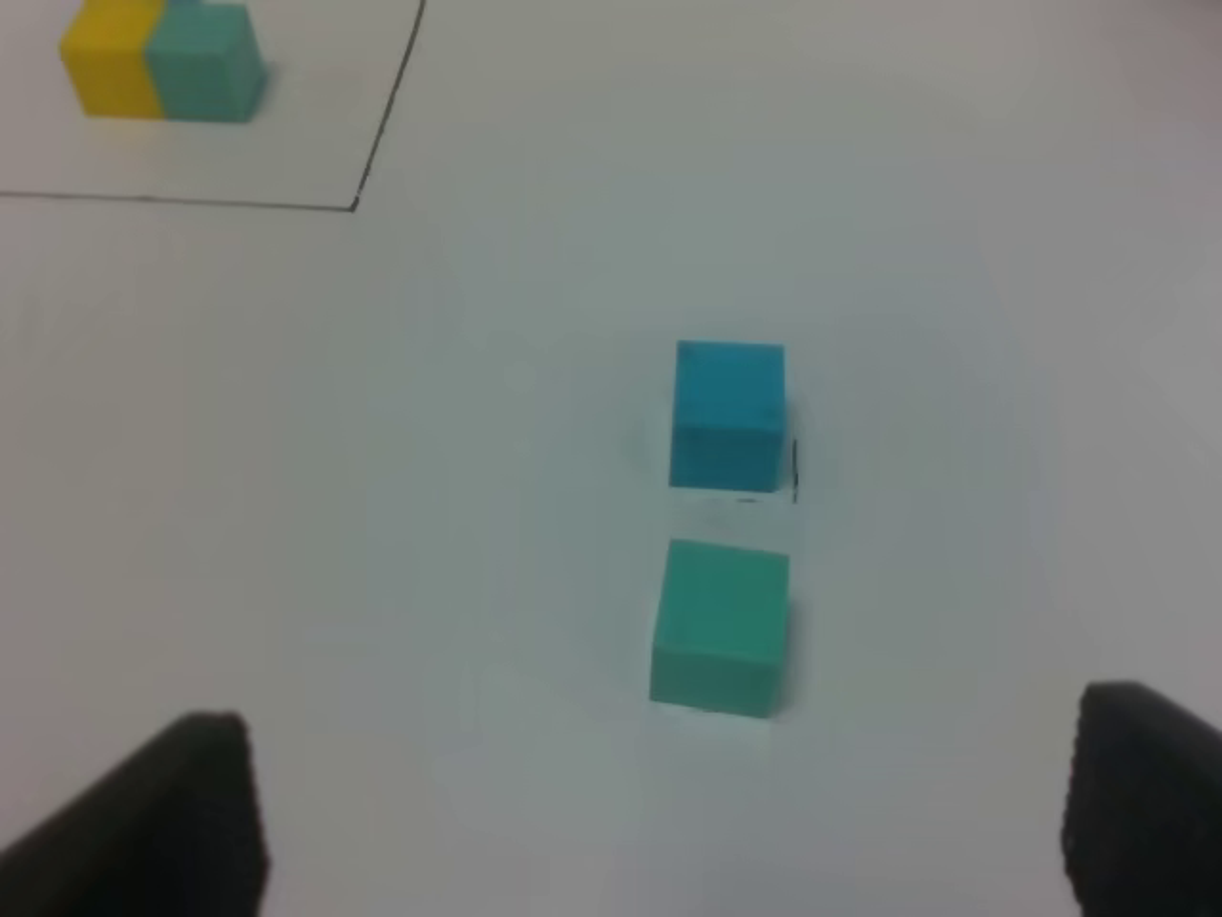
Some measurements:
Of the teal cube at <722, 612> and the yellow cube at <104, 42>, the camera is farther from the yellow cube.
The blue cube at <728, 434> has a depth from the camera of 0.417 m.
The real width of the blue cube at <728, 434> is roughly 0.039 m.
To grasp the teal cube at <722, 612>, the gripper must open about 0.040 m.
